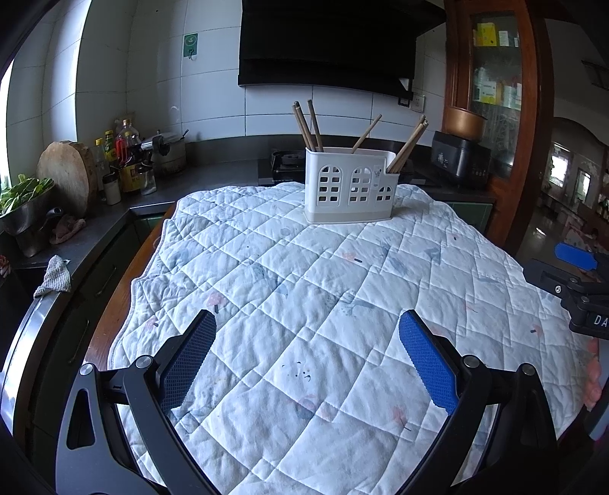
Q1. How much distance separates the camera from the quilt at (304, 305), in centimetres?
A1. roughly 28 cm

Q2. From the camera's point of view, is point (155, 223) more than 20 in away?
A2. yes

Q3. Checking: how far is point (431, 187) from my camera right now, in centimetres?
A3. roughly 85 cm

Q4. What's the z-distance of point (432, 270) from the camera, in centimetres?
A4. roughly 35 cm

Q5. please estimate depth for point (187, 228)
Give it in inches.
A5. roughly 17 in

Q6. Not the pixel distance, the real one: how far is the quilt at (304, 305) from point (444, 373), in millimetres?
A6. roughly 227 mm

